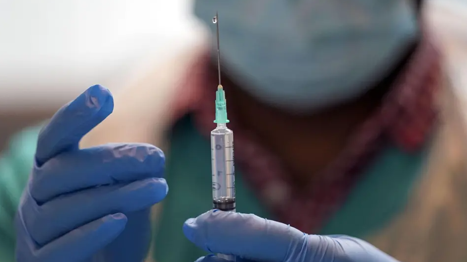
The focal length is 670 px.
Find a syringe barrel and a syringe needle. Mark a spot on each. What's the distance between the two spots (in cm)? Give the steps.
Syringe barrel: pixel (222, 169), depth ~ 32.6 cm
Syringe needle: pixel (216, 22), depth ~ 32.6 cm
Offset in the image plane ~ 7.1 cm
Depth offset = 32.6 - 32.6 = 0.0 cm
Total distance = sqrt(offset in the image plane**2 + depth offset**2) = sqrt(7.1**2 + 0.0**2) = 7.1 cm
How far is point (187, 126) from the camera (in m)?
0.48
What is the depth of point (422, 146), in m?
0.44
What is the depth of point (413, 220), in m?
0.43
